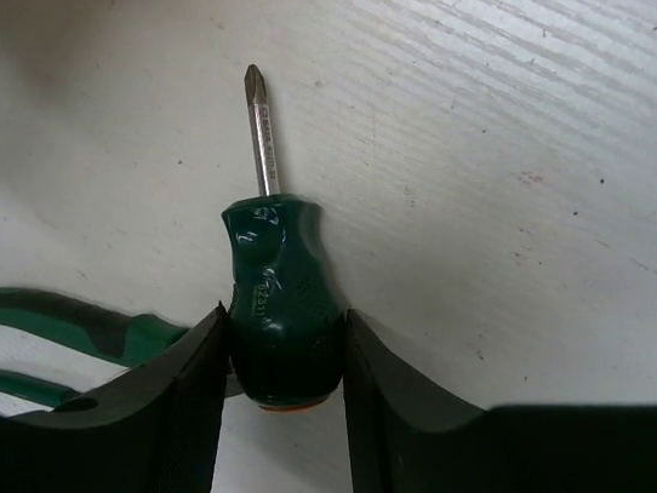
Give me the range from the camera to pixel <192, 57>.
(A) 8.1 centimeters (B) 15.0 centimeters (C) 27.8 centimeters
(B)
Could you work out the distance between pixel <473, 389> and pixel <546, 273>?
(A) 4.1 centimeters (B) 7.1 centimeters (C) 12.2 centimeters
(A)
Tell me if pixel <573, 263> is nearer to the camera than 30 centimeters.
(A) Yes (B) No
(A)
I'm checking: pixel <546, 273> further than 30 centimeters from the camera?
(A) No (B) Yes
(A)
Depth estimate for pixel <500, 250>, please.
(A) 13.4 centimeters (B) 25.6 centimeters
(A)
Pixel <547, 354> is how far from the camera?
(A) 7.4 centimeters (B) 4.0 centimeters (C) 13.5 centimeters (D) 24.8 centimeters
(C)
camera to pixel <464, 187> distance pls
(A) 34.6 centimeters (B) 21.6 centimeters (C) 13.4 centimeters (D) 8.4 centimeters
(C)
